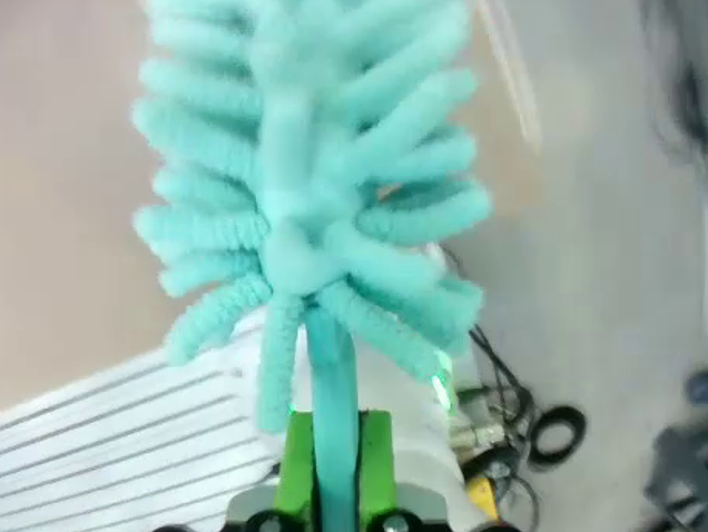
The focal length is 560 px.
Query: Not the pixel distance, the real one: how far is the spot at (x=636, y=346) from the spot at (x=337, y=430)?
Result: ~1.630 metres.
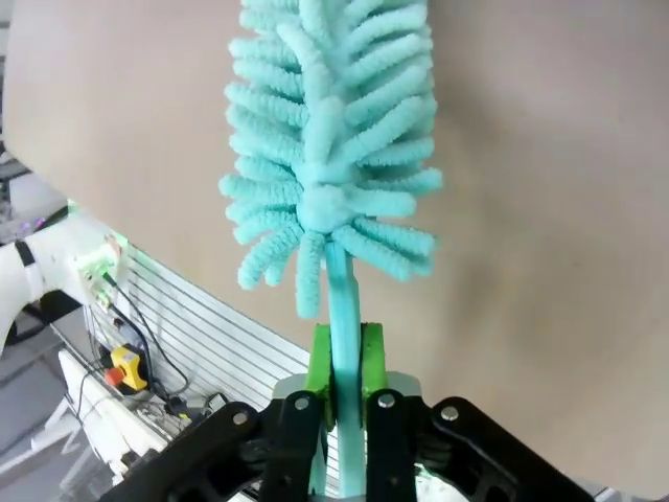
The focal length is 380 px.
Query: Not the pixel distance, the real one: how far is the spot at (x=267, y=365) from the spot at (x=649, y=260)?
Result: ~0.545 metres.
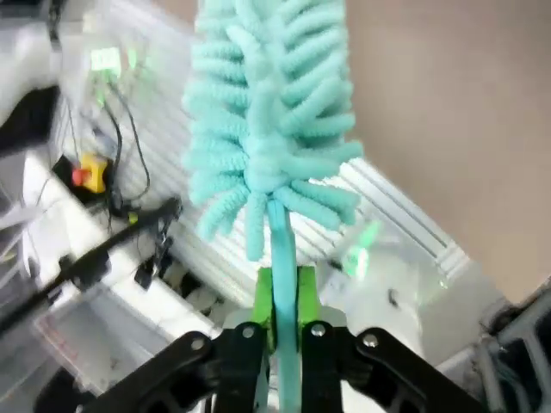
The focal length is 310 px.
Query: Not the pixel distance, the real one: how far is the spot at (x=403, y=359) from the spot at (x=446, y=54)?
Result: ~0.381 metres.
